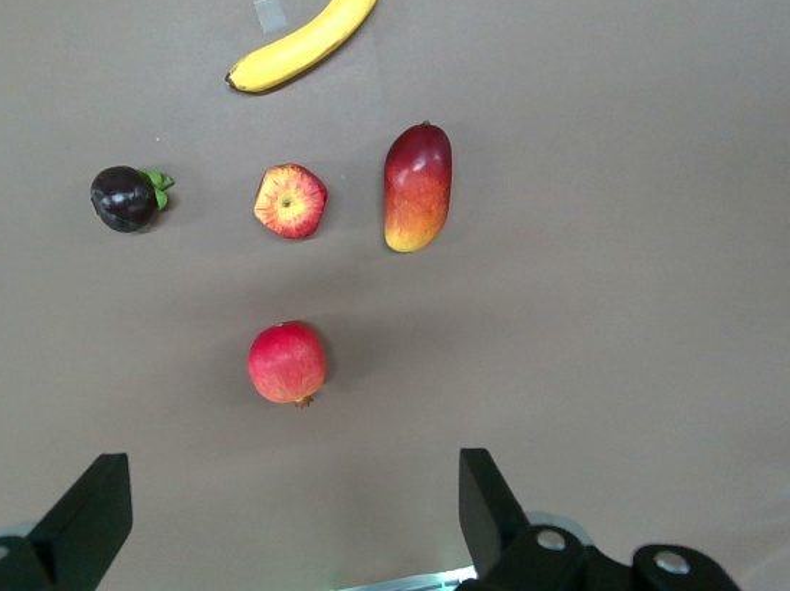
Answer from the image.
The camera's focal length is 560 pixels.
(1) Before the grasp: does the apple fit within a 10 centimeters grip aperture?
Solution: yes
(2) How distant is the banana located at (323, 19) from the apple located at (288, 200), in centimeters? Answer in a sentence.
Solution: My estimate is 16.7 centimeters.
